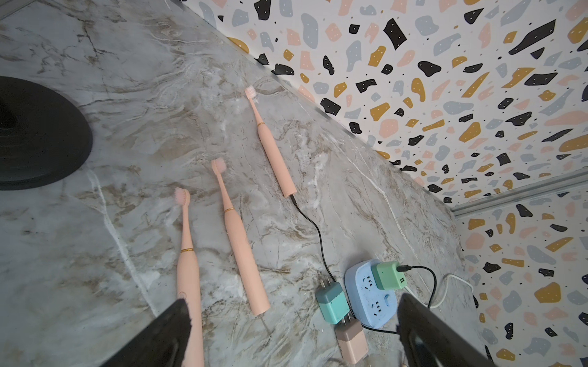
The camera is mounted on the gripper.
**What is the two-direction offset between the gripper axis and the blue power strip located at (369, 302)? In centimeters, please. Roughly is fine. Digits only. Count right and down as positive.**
14, 23

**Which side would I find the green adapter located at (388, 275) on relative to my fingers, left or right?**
right

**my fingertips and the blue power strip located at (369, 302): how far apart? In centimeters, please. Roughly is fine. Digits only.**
32

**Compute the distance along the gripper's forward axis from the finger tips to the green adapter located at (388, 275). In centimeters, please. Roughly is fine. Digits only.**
19

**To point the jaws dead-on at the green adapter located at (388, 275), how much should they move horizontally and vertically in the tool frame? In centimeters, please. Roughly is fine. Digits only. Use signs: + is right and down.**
17, 20

